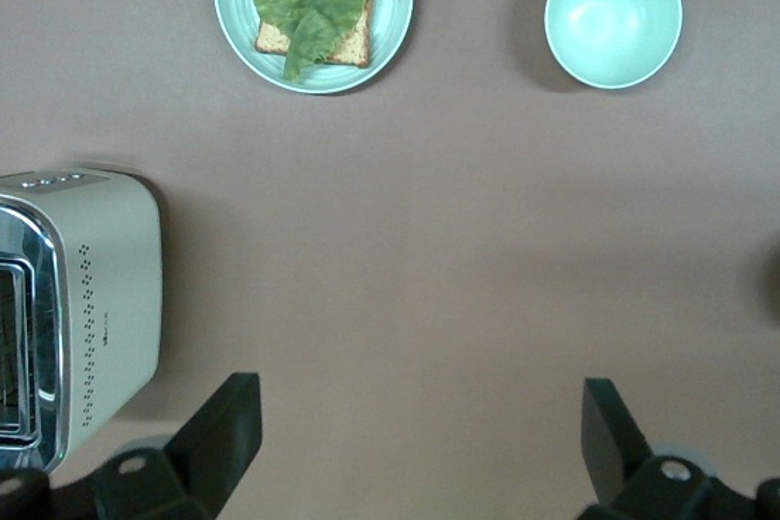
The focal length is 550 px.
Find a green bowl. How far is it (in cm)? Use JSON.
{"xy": [613, 3], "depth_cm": 56.8}
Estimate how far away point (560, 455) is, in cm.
66.0
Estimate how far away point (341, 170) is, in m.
0.600
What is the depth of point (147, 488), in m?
0.098
